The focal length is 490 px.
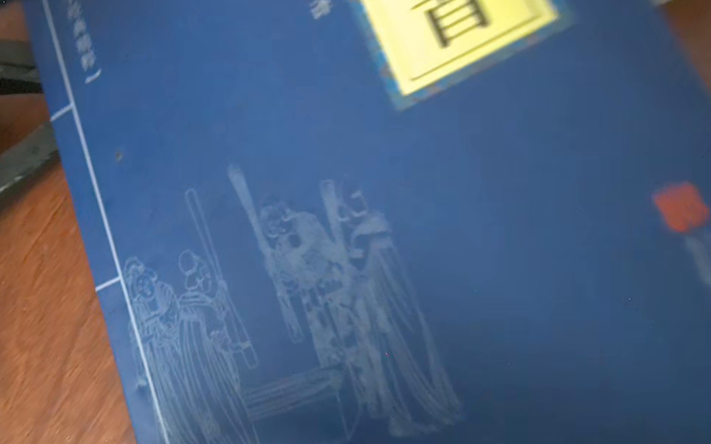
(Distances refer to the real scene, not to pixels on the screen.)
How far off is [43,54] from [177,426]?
0.101 m

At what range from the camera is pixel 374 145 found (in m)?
0.113

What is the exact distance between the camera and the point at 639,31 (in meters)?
0.114

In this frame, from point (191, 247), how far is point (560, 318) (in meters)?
0.074

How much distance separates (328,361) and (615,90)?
0.232 feet

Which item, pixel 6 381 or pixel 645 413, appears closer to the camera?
pixel 645 413

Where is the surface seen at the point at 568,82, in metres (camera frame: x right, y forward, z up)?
(0.038, 0.113, 0.024)

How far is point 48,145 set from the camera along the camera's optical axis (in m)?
0.134

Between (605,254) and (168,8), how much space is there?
10.8 centimetres

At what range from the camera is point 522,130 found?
0.365ft

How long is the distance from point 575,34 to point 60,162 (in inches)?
5.26

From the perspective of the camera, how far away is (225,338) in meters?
0.104

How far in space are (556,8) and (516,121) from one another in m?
0.022

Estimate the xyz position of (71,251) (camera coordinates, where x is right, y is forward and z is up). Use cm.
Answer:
(-8.4, 13.2, -0.7)

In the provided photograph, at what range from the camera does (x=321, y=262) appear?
0.107 metres

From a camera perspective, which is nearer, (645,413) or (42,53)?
(645,413)

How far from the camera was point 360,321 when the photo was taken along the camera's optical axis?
0.104m

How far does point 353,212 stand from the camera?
0.359ft

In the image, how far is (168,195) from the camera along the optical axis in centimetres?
11.3

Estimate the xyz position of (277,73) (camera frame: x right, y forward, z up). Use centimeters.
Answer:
(-1.9, 11.8, 3.2)
